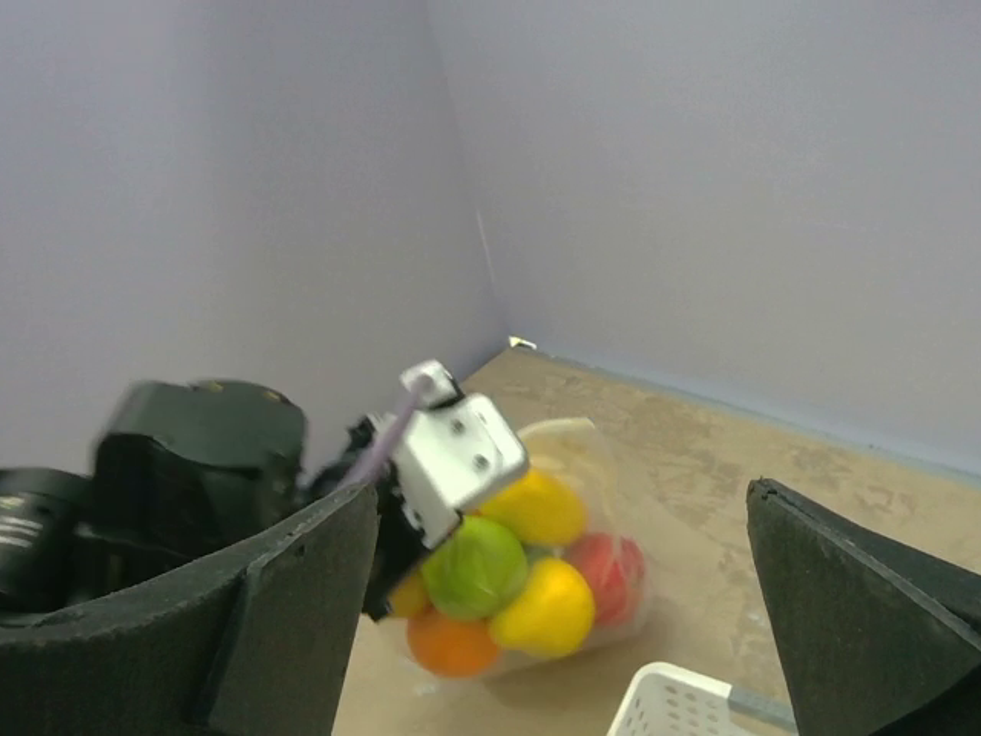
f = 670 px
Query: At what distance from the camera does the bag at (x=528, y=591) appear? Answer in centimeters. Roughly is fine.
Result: 48
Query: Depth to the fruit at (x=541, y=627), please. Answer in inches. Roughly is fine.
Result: 19
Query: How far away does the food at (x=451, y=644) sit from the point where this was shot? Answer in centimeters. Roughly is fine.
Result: 47
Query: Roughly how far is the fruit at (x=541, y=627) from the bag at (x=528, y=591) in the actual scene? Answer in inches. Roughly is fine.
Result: 1
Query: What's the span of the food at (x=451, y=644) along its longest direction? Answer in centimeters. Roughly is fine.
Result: 7
